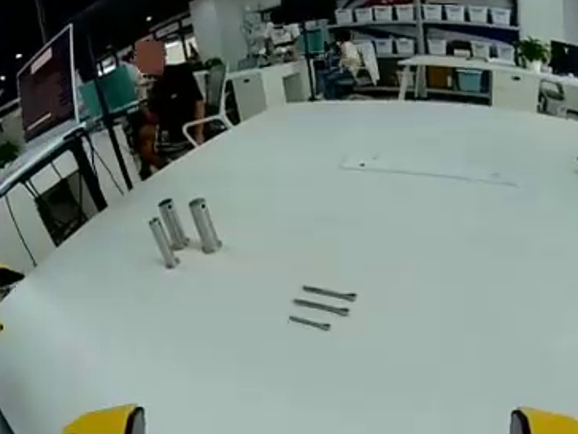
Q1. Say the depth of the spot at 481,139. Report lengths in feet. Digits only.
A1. 2.0

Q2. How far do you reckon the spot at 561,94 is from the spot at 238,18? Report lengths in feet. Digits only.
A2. 17.4

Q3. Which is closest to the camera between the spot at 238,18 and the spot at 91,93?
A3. spot at 91,93

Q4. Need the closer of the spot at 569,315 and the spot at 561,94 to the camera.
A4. spot at 569,315

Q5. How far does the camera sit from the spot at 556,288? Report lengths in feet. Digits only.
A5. 0.8

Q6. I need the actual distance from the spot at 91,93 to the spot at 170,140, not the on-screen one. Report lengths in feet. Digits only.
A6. 2.3

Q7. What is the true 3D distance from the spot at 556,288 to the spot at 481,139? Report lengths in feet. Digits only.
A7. 1.5

